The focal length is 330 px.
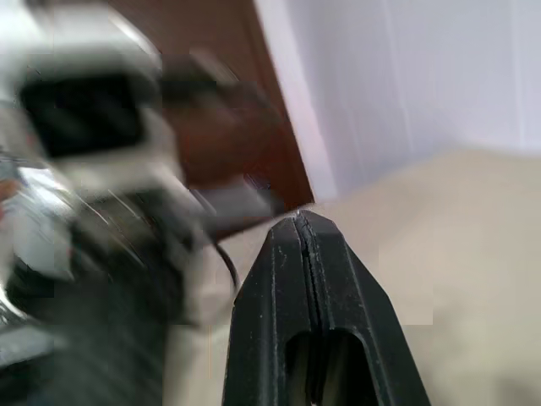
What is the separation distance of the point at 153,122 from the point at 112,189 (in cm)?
3.6

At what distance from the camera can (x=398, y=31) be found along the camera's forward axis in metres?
0.824

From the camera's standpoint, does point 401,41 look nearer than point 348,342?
No

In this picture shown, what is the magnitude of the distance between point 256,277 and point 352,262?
0.021 meters

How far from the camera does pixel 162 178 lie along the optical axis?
142 millimetres

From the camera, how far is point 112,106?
0.391 feet

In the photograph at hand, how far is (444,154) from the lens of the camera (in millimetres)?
823

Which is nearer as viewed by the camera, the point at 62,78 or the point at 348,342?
the point at 348,342

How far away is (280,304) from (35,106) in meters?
0.120

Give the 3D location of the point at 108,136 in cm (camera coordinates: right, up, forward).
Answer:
(-6.0, 2.5, 12.5)

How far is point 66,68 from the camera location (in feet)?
0.361

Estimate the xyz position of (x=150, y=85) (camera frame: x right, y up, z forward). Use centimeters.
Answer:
(-4.3, 4.4, 12.2)

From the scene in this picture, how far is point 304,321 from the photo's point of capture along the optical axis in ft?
0.198

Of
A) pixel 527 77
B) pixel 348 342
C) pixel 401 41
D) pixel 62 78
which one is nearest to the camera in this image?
pixel 348 342

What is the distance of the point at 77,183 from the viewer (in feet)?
0.458

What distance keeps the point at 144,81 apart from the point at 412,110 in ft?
2.925

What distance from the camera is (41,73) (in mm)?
117

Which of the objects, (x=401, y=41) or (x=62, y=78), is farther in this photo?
(x=401, y=41)

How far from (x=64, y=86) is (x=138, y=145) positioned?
0.031m

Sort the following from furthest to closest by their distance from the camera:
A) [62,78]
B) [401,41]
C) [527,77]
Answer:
[401,41]
[527,77]
[62,78]

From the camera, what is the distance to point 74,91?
113 mm

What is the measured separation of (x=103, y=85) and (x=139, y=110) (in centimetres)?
1.4

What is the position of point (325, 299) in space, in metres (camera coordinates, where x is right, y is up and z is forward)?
(0.011, -0.018, 0.063)
